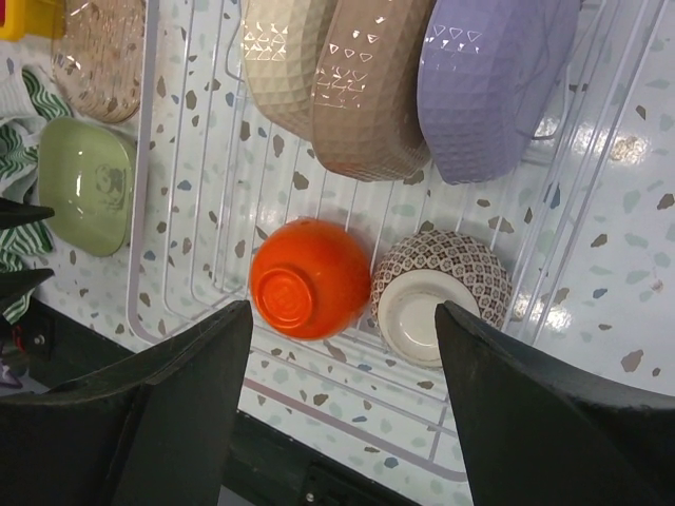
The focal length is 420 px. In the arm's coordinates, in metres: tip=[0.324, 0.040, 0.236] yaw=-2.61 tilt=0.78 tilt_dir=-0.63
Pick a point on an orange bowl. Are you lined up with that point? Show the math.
Orange bowl: at (310, 273)
Where the gripper would land, going straight down: (430, 245)
Error right in the picture ≈ -0.089 m
Error up in the picture ≈ -0.024 m
Picture right, in the arm's axes = (cos(yaw), sin(yaw)) = (cos(-2.61), sin(-2.61)) = (-0.862, -0.507)
Picture up, in the arm's axes = (-sin(yaw), cos(yaw)) = (0.507, -0.862)
Move = error right · picture right + error up · picture up = -0.089 · (-0.862, -0.507) + (-0.024) · (0.507, -0.862) = (0.065, 0.066) m
Goal = tip + move = (0.324, 0.040) + (0.065, 0.066) = (0.389, 0.106) m
Distance to move = √(0.065² + 0.066²) = 0.093 m
Lined up (within 0.02 m)? 0.093 ≥ 0.02, so no
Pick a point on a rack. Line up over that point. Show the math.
Rack: at (226, 176)
Where the gripper would land, going straight down: (430, 245)
Error right in the picture ≈ -0.219 m
Error up in the picture ≈ 0.052 m
Picture right, in the arm's axes = (cos(yaw), sin(yaw)) = (cos(-2.61), sin(-2.61)) = (-0.862, -0.507)
Picture up, in the arm's axes = (-sin(yaw), cos(yaw)) = (0.507, -0.862)
Move = error right · picture right + error up · picture up = -0.219 · (-0.862, -0.507) + 0.052 · (0.507, -0.862) = (0.215, 0.066) m
Goal = tip + move = (0.324, 0.040) + (0.215, 0.066) = (0.539, 0.106) m
Distance to move = √(0.215² + 0.066²) = 0.225 m
Lined up already (within 0.02 m)? 0.225 ≥ 0.02, so no
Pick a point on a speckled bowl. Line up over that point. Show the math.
Speckled bowl: at (285, 31)
Where the gripper would land, going straight down: (430, 245)
Error right in the picture ≈ -0.059 m
Error up in the picture ≈ 0.122 m
Picture right, in the arm's axes = (cos(yaw), sin(yaw)) = (cos(-2.61), sin(-2.61)) = (-0.862, -0.507)
Picture up, in the arm's axes = (-sin(yaw), cos(yaw)) = (0.507, -0.862)
Move = error right · picture right + error up · picture up = -0.059 · (-0.862, -0.507) + 0.122 · (0.507, -0.862) = (0.113, -0.075) m
Goal = tip + move = (0.324, 0.040) + (0.113, -0.075) = (0.437, -0.035) m
Distance to move = √(0.113² + (-0.075)²) = 0.136 m
Lined up already (within 0.02 m)? 0.136 ≥ 0.02, so no
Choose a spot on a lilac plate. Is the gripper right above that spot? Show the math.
Lilac plate: at (496, 55)
Where the gripper would land, going straight down: (430, 245)
Error right in the picture ≈ 0.045 m
Error up in the picture ≈ 0.101 m
Picture right, in the arm's axes = (cos(yaw), sin(yaw)) = (cos(-2.61), sin(-2.61)) = (-0.862, -0.507)
Picture up, in the arm's axes = (-sin(yaw), cos(yaw)) = (0.507, -0.862)
Move = error right · picture right + error up · picture up = 0.045 · (-0.862, -0.507) + 0.101 · (0.507, -0.862) = (0.012, -0.110) m
Goal = tip + move = (0.324, 0.040) + (0.012, -0.110) = (0.336, -0.070) m
Distance to move = √(0.012² + (-0.110)²) = 0.111 m
Lined up (within 0.02 m)? 0.111 ≥ 0.02, so no
